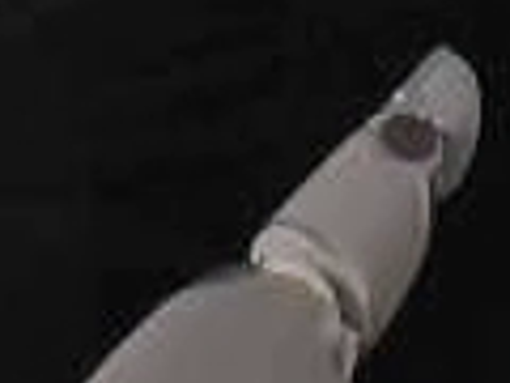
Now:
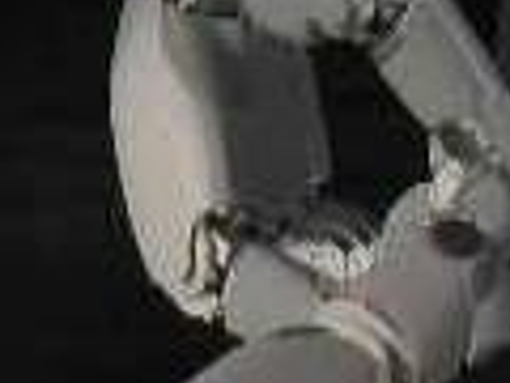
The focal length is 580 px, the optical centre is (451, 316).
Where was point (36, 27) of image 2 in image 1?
out of view
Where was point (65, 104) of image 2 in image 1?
out of view
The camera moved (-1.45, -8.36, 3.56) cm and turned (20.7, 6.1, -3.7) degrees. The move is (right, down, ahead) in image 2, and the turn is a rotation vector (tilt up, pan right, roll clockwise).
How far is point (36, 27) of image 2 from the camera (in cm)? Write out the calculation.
In image 1: out of view, so can't triangulate
Estimated depth ≈ 118.9 cm
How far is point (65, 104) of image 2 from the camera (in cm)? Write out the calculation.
In image 1: out of view, so can't triangulate
Estimated depth ≈ 137.4 cm
